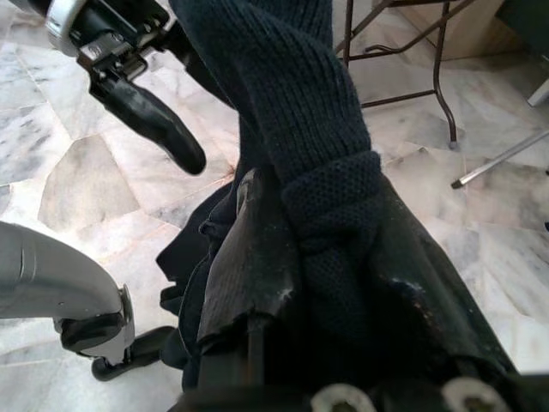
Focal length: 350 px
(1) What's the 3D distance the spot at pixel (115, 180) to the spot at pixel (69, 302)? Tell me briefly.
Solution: Best guess: 71.0 centimeters.
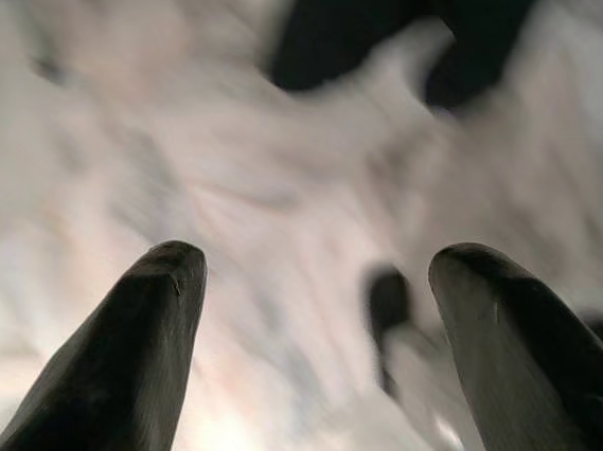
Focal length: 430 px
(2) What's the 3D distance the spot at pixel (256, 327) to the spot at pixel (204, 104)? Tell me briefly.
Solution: Best guess: 39.3 centimeters.
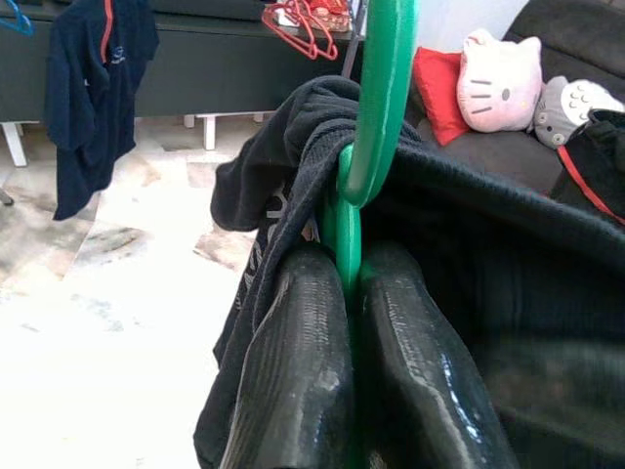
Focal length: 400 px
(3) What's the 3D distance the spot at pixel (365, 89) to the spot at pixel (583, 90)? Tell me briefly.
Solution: Best guess: 181.7 centimeters.
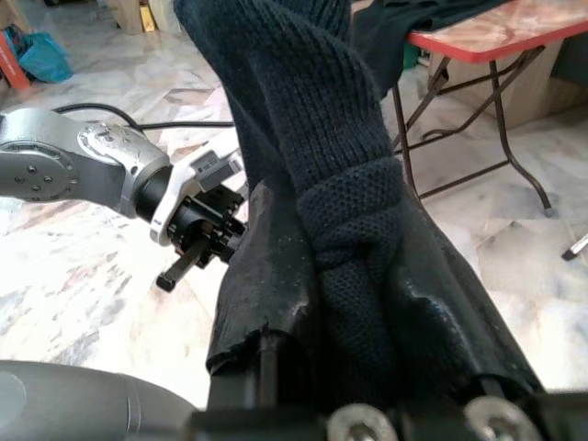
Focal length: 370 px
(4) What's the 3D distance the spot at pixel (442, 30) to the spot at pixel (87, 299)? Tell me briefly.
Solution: Best guess: 120.9 centimeters.
